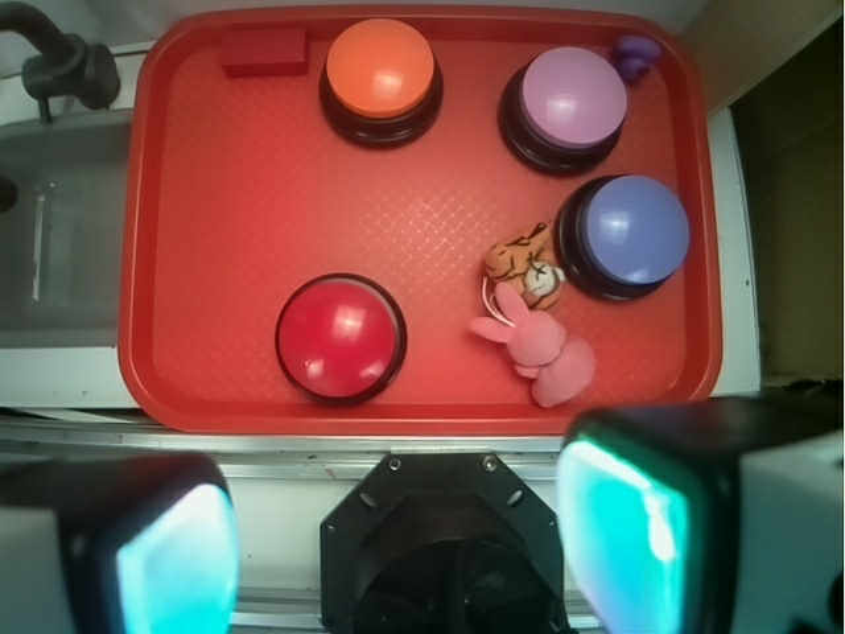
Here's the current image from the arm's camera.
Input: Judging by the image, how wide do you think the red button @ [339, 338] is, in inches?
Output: around 3.2 inches
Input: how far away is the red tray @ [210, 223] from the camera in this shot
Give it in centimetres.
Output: around 29.9 centimetres
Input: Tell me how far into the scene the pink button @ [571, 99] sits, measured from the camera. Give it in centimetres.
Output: around 27.3 centimetres
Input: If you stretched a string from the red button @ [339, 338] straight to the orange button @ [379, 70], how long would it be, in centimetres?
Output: around 17.4 centimetres
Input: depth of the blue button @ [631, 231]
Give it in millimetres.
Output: around 268 millimetres
